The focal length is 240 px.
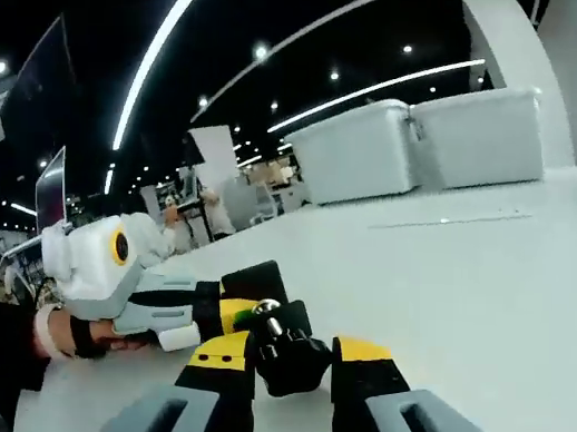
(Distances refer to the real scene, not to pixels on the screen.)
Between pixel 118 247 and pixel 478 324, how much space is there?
0.258m

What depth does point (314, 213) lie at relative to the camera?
0.737 m

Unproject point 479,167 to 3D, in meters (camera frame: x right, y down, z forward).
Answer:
(0.502, -0.133, 0.460)

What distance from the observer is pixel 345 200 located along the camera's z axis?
824 millimetres

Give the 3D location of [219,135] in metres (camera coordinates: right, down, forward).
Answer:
(-1.445, -1.703, 4.608)

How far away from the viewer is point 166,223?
1515mm

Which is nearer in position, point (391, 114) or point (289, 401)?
point (289, 401)

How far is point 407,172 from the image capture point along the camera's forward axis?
62.0 cm

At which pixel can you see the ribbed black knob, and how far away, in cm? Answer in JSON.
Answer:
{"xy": [292, 359], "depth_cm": 8.6}

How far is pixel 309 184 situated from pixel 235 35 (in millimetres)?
2716

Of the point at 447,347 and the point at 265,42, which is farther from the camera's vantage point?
the point at 265,42

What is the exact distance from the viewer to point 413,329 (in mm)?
130

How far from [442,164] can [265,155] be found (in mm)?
4662

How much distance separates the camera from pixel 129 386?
0.113 meters

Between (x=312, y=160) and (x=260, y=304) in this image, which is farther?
(x=312, y=160)

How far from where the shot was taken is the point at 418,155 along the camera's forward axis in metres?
0.625

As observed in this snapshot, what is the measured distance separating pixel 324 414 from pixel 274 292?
116 mm

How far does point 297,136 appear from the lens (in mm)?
778
